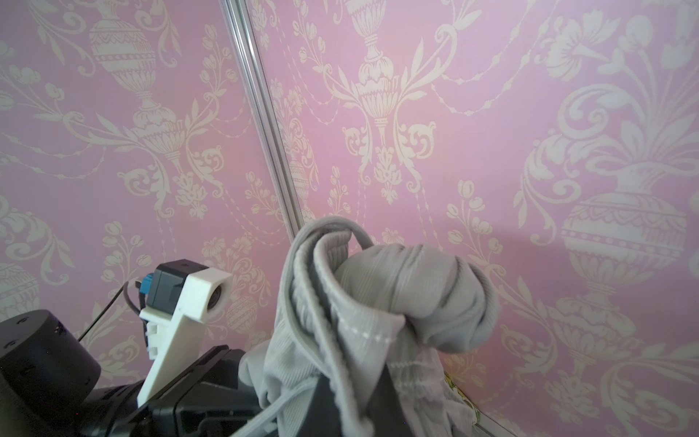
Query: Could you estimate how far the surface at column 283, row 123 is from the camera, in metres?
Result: 0.569 metres
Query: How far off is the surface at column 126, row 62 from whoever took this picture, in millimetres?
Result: 410 millimetres
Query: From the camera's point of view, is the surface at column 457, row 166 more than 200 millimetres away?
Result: Yes
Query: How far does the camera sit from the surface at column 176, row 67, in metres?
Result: 0.457 metres
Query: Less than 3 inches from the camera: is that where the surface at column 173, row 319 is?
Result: No
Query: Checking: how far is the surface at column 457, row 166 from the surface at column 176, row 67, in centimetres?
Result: 52.3 centimetres
